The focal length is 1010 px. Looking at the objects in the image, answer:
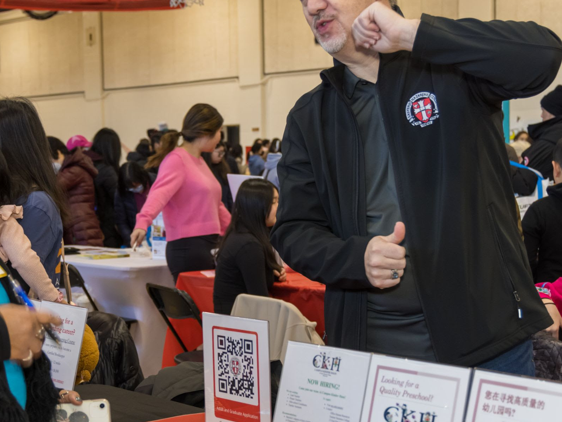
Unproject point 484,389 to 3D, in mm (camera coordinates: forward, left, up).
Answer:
(1313, -259, -228)

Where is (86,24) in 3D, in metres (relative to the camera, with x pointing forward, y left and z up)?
(19.19, 3.72, 3.55)

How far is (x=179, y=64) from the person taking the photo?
17347mm

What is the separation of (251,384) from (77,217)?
5197 millimetres

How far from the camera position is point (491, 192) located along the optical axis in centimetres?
170

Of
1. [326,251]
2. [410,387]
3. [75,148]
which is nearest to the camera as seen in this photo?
[410,387]

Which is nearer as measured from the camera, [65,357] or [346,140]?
[346,140]

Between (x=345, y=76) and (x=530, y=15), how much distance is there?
1126cm

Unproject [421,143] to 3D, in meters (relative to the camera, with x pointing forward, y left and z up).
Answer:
(1.67, -0.23, 0.11)

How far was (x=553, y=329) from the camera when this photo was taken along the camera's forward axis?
116 inches

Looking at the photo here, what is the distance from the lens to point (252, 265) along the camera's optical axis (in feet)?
14.1

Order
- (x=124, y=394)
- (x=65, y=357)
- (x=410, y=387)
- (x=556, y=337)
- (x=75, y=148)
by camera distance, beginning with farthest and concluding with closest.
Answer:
(x=75, y=148) > (x=556, y=337) > (x=124, y=394) > (x=65, y=357) > (x=410, y=387)

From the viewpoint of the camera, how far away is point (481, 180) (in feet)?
5.54

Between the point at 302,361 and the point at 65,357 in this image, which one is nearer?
the point at 302,361

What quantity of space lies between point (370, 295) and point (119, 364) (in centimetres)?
168

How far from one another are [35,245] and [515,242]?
179 cm

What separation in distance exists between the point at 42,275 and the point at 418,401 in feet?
4.97

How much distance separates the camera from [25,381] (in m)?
1.57

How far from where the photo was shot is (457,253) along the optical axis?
1637 millimetres

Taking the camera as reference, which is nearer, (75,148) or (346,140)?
(346,140)

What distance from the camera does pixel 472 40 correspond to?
1564mm

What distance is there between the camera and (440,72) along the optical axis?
1670 mm

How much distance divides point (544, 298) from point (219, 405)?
188cm
